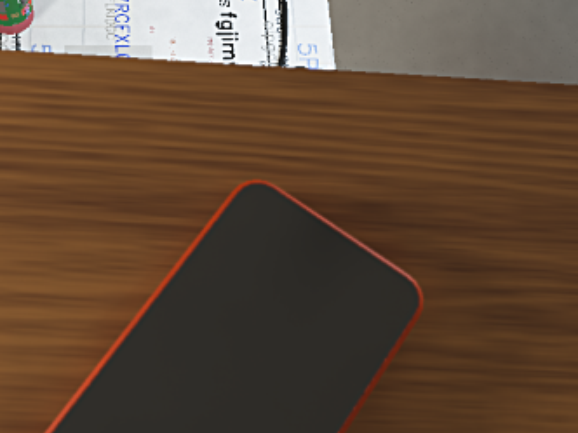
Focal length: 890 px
distance the phone @ (197, 430) and pixel (434, 376)
A. 79 mm
B. 37 mm
A. 79 mm

800 mm: is pixel (448, 28) farther than that from the camera?
A. No
B. Yes
B. Yes

Need depth of the phone @ (197, 430) from the camera.
A. 264 mm
B. 1212 mm
C. 566 mm
D. 123 mm
A. 264 mm

distance from pixel (77, 42) to pixel (448, 28)?
A. 622 mm
B. 139 mm
C. 1313 mm
D. 294 mm
C. 1313 mm

